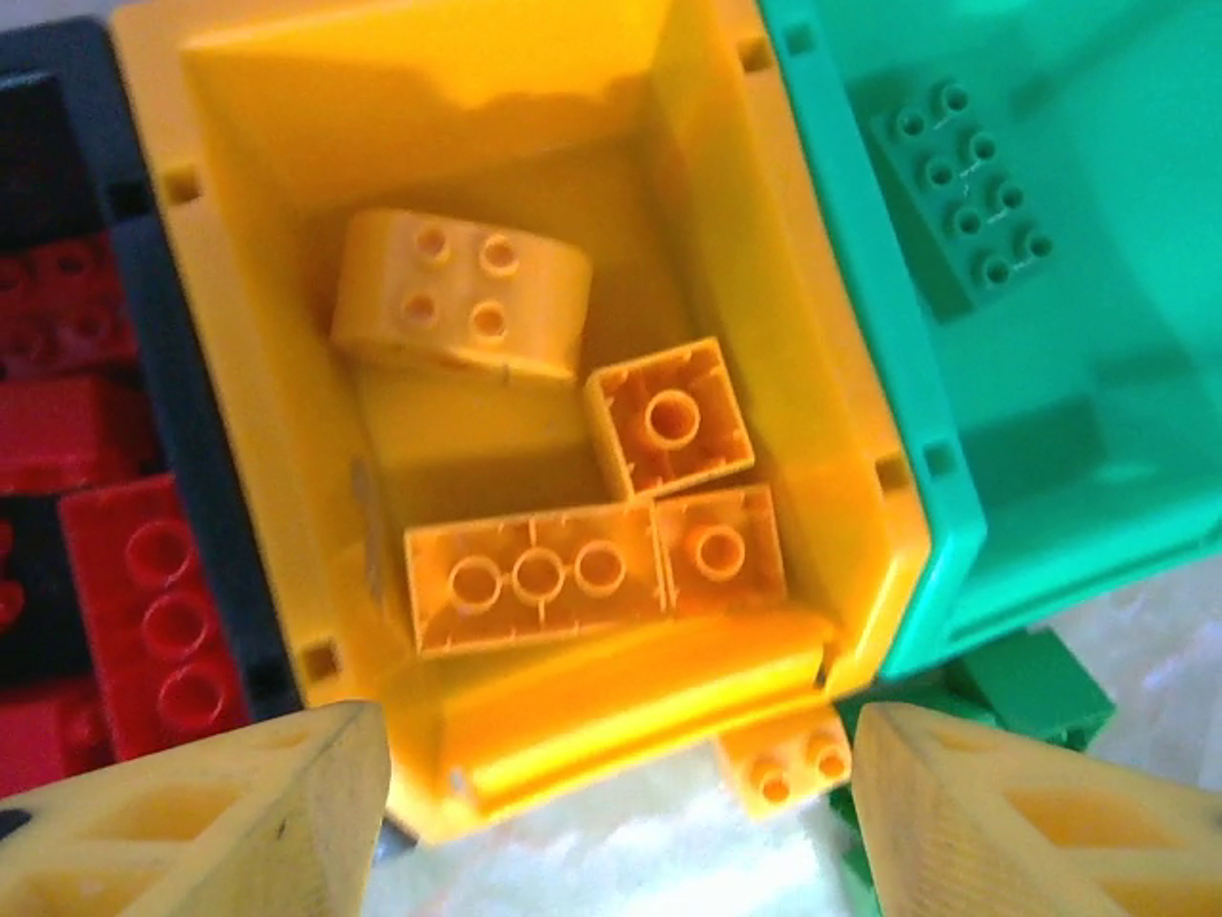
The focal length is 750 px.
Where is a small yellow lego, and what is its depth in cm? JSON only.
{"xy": [787, 765], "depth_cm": 19.3}
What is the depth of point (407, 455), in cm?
20.9
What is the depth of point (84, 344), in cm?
18.1
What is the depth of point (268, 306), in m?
0.14
